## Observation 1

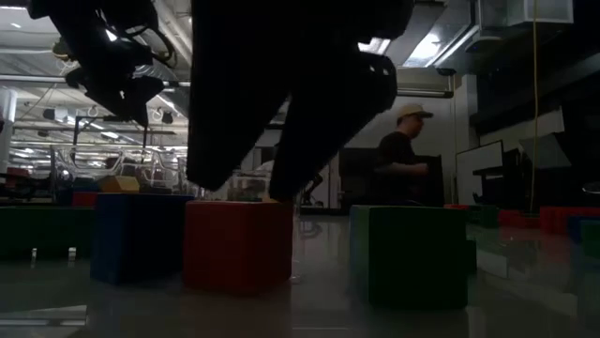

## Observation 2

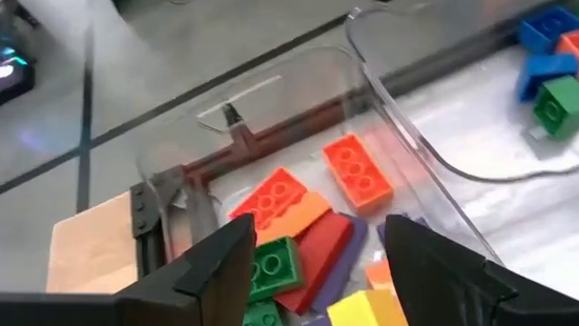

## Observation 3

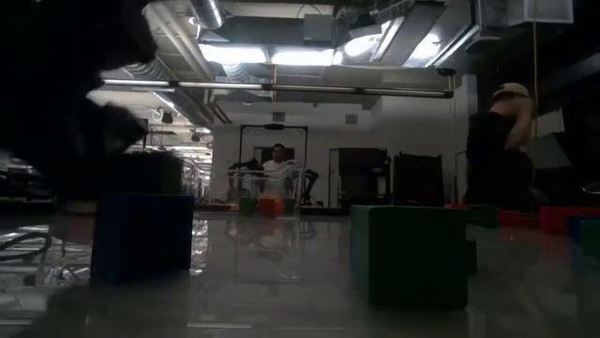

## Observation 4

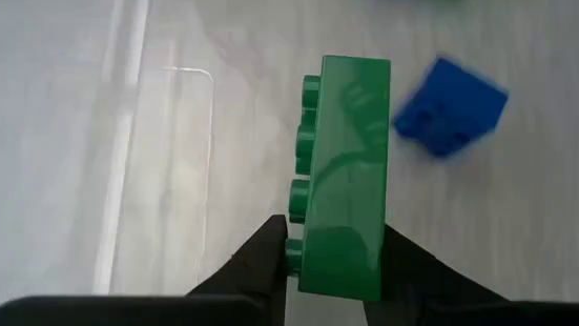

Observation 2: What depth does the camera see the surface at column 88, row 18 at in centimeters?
282 centimetres.
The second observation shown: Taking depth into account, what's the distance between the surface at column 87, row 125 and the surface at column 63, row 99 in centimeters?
45 centimetres.
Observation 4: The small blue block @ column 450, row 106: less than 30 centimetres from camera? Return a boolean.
True
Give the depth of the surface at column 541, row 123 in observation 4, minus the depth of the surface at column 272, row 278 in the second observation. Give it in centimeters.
-6 centimetres.
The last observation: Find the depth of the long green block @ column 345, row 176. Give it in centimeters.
9 centimetres.
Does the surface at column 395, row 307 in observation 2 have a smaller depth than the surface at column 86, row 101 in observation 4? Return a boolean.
False
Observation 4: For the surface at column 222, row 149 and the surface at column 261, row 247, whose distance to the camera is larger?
The surface at column 222, row 149.
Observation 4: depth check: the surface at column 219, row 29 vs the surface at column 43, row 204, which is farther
The surface at column 219, row 29.
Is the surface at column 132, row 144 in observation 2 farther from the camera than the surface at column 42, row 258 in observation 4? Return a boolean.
True
